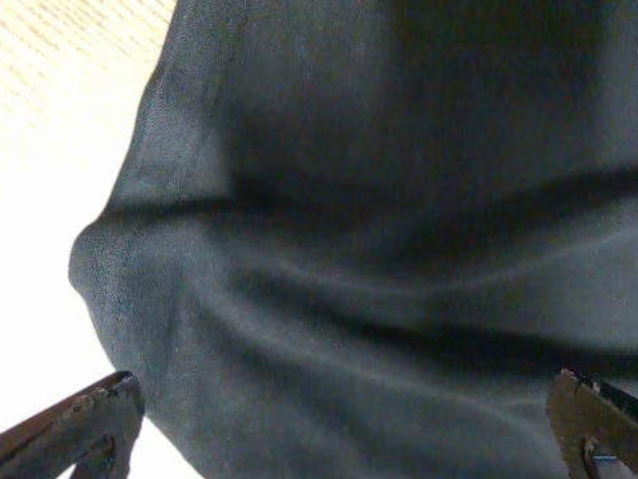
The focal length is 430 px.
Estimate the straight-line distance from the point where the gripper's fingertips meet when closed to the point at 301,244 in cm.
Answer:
9.1

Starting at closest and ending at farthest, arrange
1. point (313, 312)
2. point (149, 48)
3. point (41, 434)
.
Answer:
1. point (41, 434)
2. point (149, 48)
3. point (313, 312)

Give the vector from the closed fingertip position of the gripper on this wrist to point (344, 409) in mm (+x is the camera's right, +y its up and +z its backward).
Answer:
(6, -42, -99)

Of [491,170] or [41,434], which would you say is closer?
[41,434]

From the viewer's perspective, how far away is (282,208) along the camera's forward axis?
0.176m

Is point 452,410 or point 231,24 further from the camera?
point 452,410

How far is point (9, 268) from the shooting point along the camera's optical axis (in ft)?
0.565

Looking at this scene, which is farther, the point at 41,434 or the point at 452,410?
the point at 452,410

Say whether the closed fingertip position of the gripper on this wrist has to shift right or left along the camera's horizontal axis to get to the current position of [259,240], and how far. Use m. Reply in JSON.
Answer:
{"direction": "left", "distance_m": 0.029}

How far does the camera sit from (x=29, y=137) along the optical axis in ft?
0.539

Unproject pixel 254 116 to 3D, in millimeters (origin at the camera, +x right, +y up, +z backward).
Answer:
(-25, 47, -168)

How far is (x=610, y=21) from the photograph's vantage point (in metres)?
0.172

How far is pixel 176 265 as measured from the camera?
0.580 ft

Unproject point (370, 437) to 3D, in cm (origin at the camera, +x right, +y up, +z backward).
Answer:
(2.4, -9.1, -19.7)

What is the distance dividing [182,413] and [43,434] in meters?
0.129

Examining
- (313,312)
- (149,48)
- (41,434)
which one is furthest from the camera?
(313,312)

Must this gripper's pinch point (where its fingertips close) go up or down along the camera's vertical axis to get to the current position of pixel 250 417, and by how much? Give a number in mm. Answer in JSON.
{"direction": "down", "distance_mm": 44}

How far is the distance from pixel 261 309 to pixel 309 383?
40mm

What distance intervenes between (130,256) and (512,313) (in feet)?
0.543

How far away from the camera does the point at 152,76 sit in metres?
0.163

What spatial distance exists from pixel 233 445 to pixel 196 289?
7.3cm

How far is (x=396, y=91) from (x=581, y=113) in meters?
0.082

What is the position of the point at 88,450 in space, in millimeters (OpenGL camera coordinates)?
(-41, -38, -80)

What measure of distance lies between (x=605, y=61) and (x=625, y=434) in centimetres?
16.8

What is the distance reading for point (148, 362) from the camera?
0.601 feet

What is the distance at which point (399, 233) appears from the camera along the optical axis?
0.181 metres

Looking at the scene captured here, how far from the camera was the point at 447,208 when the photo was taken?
7.12 inches
